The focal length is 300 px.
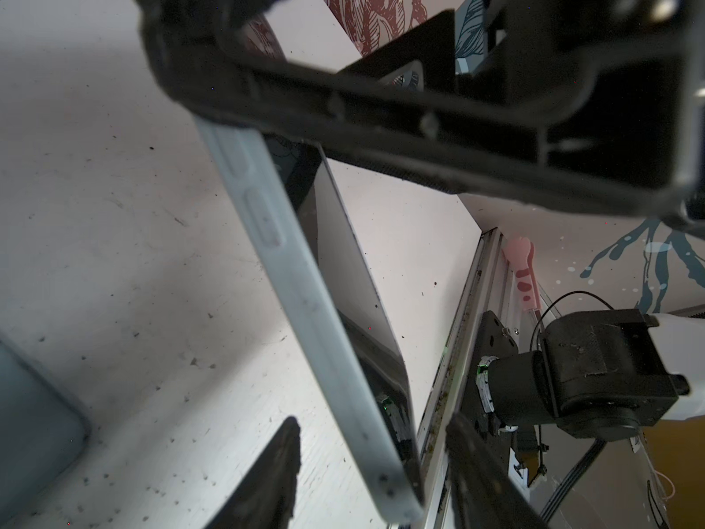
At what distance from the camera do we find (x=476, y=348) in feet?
1.086

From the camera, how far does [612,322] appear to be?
0.229 m

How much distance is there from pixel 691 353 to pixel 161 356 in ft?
1.142

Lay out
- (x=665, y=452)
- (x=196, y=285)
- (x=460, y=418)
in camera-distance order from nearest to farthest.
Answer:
(x=460, y=418) → (x=196, y=285) → (x=665, y=452)

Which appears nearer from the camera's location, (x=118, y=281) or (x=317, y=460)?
(x=118, y=281)

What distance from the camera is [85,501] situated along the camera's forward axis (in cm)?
13.0

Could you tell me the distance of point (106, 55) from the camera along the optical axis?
0.203 meters

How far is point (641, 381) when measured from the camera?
0.662ft

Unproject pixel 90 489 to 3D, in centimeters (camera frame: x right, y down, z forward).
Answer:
(-10.7, 8.6, 13.2)

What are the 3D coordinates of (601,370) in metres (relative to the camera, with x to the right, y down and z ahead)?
(0.190, 0.076, 0.215)

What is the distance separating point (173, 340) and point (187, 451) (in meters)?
0.052

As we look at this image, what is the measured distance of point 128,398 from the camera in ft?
0.488

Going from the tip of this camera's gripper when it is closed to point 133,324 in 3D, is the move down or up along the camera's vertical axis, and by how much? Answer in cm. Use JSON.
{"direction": "up", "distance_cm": 2.1}

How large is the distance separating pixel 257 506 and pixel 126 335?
132mm

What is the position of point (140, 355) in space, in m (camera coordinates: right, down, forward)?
(-0.105, 0.042, 0.157)

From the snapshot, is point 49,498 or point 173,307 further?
point 173,307

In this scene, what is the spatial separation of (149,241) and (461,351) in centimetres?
29.7

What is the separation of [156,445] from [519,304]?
0.470 metres

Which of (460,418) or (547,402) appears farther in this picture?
(547,402)

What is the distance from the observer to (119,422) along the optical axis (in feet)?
0.472

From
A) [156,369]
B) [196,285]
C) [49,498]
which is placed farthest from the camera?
[196,285]

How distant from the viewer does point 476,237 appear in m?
0.464

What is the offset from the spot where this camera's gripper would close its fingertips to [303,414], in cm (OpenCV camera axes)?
(-3.6, 4.1, 10.1)

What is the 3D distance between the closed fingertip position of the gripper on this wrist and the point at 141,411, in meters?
0.120

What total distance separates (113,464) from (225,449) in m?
0.046

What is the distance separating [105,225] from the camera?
0.168 m

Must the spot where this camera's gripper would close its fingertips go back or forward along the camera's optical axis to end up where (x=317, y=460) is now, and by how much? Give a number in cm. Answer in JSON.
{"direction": "forward", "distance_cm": 9.5}
